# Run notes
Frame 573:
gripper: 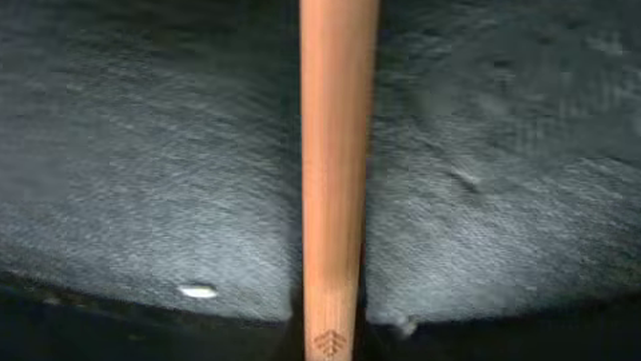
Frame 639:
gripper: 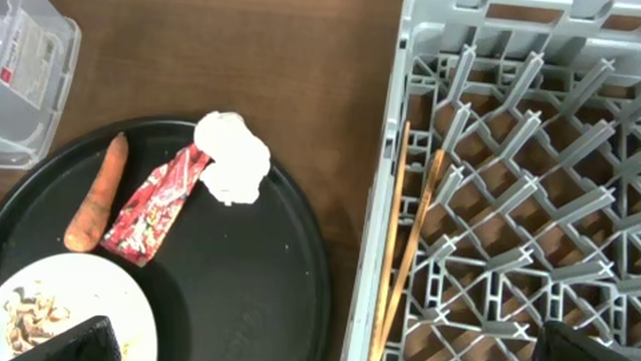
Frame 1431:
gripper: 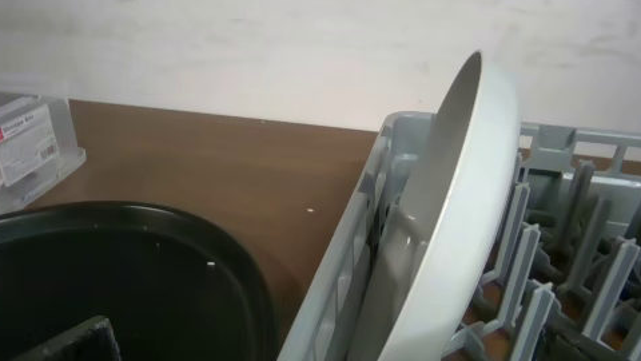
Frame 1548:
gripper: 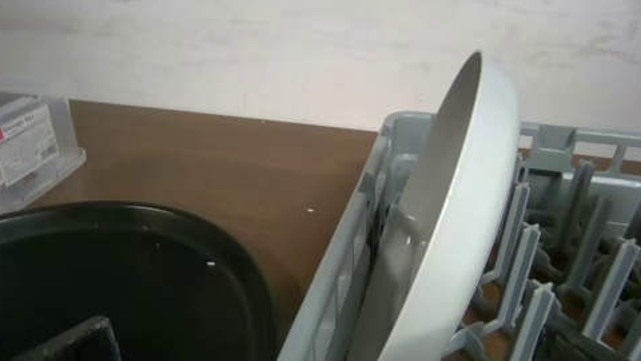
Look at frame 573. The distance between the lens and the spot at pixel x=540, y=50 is 62 millimeters.
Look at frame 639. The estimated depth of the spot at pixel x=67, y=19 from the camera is 507 millimeters.
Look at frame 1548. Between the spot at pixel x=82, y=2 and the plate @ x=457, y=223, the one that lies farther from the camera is the spot at pixel x=82, y=2.
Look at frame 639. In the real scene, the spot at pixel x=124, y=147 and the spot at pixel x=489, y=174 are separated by 365 millimeters, point to point.
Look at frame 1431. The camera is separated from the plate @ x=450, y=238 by 143 millimeters.
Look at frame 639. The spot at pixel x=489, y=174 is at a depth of 404 millimeters.
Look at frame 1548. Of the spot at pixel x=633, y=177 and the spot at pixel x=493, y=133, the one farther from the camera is the spot at pixel x=633, y=177.
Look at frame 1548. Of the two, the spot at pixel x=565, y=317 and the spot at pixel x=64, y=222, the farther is the spot at pixel x=64, y=222.
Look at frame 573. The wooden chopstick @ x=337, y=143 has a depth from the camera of 70 millimeters.
